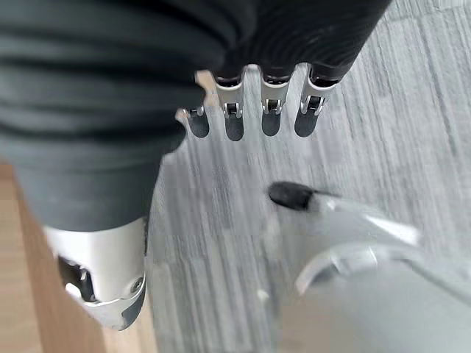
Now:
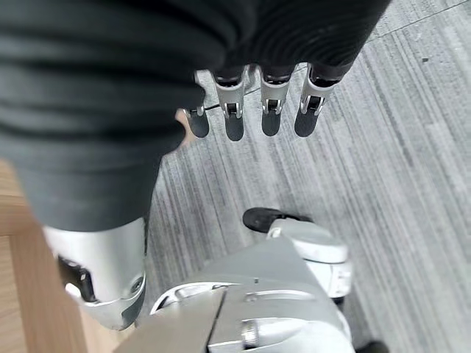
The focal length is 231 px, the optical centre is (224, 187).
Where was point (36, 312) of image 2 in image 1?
[42, 264]
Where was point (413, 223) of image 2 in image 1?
[448, 214]
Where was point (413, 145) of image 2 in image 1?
[462, 133]
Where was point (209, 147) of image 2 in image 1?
hidden
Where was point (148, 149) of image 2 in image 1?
on the gripper
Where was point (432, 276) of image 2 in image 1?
[457, 267]
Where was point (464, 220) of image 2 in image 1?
out of view
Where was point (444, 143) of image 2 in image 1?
out of view
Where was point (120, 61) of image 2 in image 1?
on the gripper
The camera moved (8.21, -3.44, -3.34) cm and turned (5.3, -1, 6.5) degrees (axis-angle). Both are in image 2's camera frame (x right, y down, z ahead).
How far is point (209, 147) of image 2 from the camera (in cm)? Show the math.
In image 1: hidden, so can't triangulate
Depth by eye: about 69.5 cm
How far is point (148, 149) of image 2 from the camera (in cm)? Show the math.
In image 1: it moves with the camera, so can't triangulate
Depth by eye: about 6.2 cm
